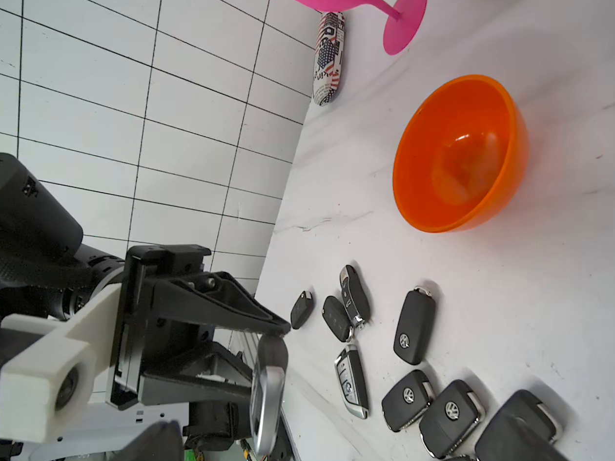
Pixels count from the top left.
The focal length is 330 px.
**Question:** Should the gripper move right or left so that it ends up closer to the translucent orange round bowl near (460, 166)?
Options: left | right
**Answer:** right

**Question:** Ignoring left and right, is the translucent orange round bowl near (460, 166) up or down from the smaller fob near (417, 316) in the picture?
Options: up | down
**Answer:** up

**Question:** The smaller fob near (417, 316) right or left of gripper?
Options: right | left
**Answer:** right

